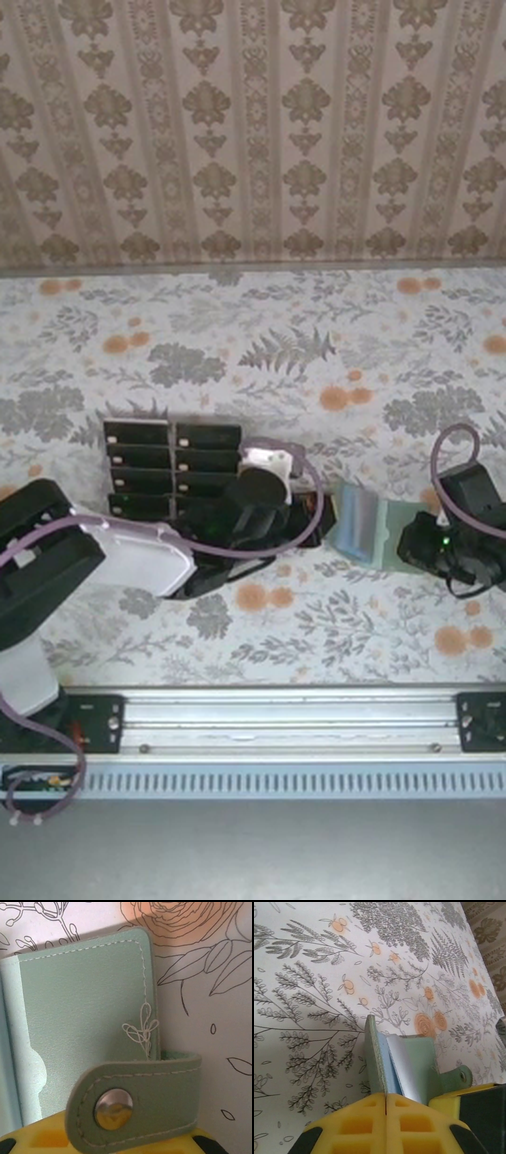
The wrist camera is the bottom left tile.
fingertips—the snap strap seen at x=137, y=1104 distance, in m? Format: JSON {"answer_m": 0.043}
